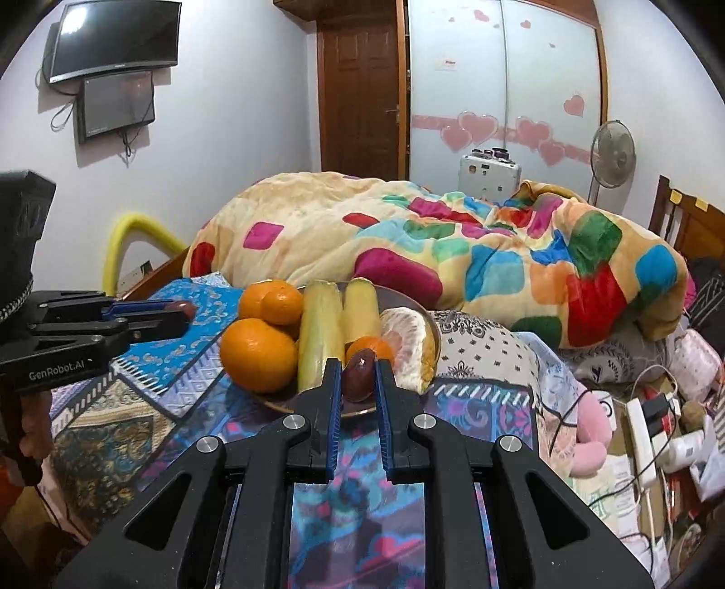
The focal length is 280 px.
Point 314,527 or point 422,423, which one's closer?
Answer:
point 422,423
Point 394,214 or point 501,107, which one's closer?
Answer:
point 394,214
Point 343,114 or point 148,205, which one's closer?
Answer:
point 148,205
